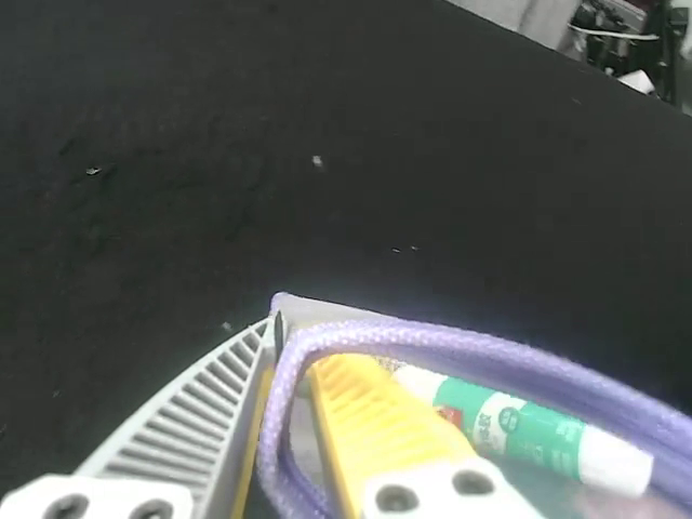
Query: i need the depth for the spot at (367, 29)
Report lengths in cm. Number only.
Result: 33.9
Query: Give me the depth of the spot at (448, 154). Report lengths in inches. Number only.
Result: 12.7
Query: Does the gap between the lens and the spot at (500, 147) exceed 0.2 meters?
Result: Yes
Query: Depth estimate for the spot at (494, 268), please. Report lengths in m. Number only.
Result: 0.304
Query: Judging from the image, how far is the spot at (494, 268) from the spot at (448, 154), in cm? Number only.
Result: 8.1
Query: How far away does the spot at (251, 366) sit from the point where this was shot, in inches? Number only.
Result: 4.5
